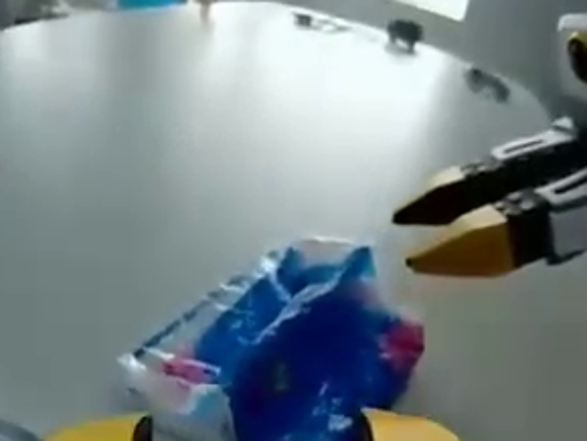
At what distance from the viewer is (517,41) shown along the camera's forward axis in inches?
65.64

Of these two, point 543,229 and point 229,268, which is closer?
point 543,229

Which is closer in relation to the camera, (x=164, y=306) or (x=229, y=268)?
(x=164, y=306)

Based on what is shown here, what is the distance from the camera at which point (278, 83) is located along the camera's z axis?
1.970 ft

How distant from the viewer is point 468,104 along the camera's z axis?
783 millimetres

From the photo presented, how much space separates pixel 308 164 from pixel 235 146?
0.230 ft

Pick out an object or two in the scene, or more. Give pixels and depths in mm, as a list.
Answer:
- crumpled blue plastic packet (284,363): 180 mm
- white round table (59,162): 317 mm

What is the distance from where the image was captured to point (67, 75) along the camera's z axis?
501 mm

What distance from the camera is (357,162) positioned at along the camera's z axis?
0.422 m

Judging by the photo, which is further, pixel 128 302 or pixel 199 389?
pixel 128 302

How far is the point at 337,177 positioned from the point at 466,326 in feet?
0.603

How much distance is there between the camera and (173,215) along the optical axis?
289mm

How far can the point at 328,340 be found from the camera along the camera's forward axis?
0.203m

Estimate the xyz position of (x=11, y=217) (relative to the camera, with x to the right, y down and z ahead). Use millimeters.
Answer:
(-192, -3, 248)

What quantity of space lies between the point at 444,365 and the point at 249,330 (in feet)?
0.373

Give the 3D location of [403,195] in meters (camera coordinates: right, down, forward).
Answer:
(0.102, -0.023, 0.386)

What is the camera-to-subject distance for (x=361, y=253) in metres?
0.231

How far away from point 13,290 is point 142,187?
0.134 meters
